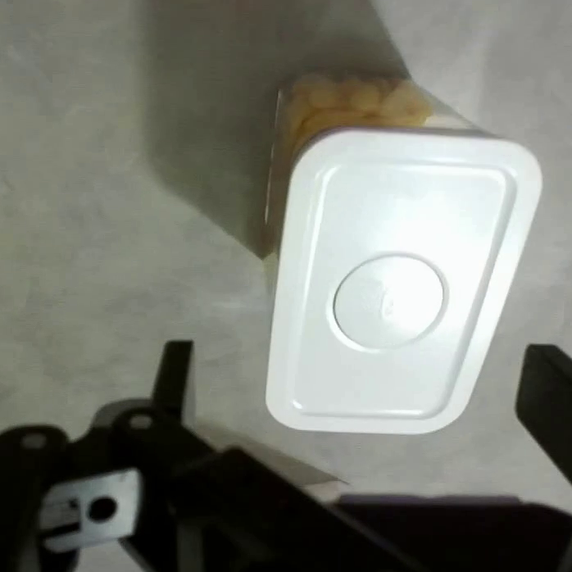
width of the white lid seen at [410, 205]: 10.5 centimetres
